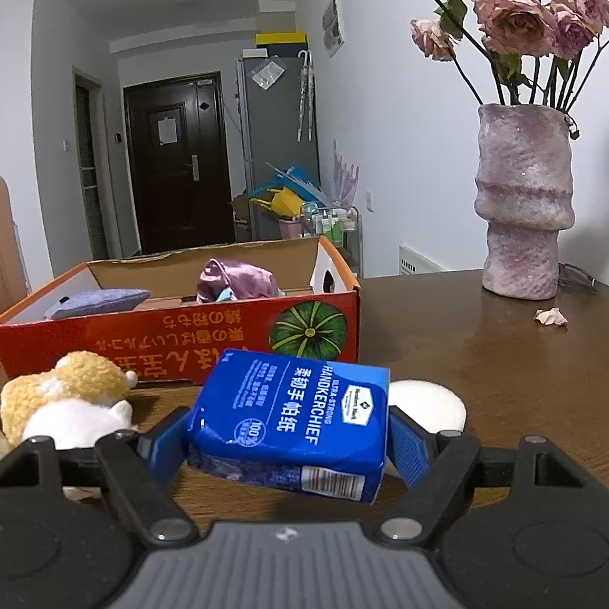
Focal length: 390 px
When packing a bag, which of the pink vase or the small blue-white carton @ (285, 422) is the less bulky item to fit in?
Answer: the small blue-white carton
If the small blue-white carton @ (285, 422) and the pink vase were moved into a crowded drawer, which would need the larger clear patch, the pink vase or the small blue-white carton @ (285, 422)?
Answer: the pink vase
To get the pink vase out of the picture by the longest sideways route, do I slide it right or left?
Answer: left
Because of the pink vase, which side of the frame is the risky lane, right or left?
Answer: right
